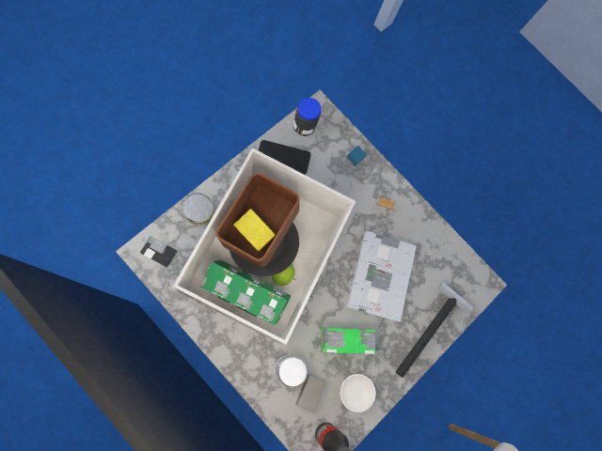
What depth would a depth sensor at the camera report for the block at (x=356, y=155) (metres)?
1.42 m.

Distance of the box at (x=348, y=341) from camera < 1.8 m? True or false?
True.

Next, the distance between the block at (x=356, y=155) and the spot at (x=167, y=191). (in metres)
1.13 m.

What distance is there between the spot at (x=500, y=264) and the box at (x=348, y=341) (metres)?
1.39 m.

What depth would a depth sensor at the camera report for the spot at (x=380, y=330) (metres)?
1.35 m.

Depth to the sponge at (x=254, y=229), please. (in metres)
1.24 m.

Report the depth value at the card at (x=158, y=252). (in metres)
1.32 m.

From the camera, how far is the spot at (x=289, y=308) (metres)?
1.33 m.

